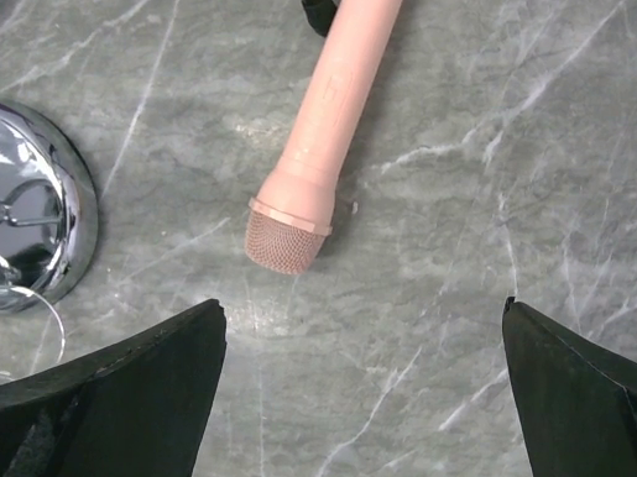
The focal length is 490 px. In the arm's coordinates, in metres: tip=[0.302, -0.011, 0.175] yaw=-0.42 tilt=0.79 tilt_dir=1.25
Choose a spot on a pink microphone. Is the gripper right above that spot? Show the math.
Pink microphone: pixel (292, 205)
Where the gripper would land: (400, 258)
Error right in the picture ≈ -0.055 m
Error up in the picture ≈ 0.033 m
Picture right, in the arm's axes = (cos(yaw), sin(yaw)) = (cos(-0.42), sin(-0.42)) = (0.913, -0.408)
Picture up, in the arm's axes = (-sin(yaw), cos(yaw)) = (0.408, 0.913)
Move = error right × picture right + error up × picture up = -0.055 × (0.913, -0.408) + 0.033 × (0.408, 0.913) = (-0.037, 0.053) m
Target = tip + move = (0.302, -0.011) + (-0.037, 0.053) = (0.265, 0.042) m
Length of the move = √((-0.037)² + 0.053²) = 0.065 m
Lined up (within 0.02 m)? 0.065 ≥ 0.02, so no
